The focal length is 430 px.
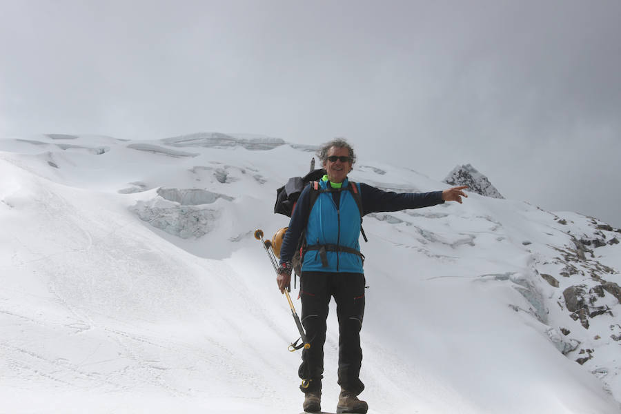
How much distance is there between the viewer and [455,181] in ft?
255

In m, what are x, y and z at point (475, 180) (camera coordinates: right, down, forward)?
(30.49, -4.92, 79.00)

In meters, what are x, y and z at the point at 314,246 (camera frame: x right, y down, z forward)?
(0.04, 0.41, 4.39)

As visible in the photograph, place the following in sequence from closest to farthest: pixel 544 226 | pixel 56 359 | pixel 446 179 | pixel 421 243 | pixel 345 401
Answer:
1. pixel 345 401
2. pixel 56 359
3. pixel 421 243
4. pixel 544 226
5. pixel 446 179

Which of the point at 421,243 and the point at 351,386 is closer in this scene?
the point at 351,386

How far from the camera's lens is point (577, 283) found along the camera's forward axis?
2545 cm

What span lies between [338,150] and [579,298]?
84.0 ft

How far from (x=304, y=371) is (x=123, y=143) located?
39.5 metres

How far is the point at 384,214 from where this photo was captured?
99.0ft

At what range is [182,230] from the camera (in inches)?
797

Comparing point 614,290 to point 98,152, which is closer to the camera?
point 614,290

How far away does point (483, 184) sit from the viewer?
261ft

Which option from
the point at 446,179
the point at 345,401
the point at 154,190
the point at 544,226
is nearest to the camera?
the point at 345,401

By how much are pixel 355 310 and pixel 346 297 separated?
163 millimetres

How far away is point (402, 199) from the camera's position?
15.4 ft

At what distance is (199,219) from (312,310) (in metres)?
17.7

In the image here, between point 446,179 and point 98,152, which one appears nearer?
point 98,152

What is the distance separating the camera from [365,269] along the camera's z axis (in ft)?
67.3

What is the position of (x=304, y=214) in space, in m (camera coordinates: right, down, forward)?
(-0.06, 0.08, 4.54)

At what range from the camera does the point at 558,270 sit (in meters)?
26.8

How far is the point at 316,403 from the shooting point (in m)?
3.93

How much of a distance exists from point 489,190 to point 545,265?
184 feet

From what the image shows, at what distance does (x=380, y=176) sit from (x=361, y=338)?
32.1m
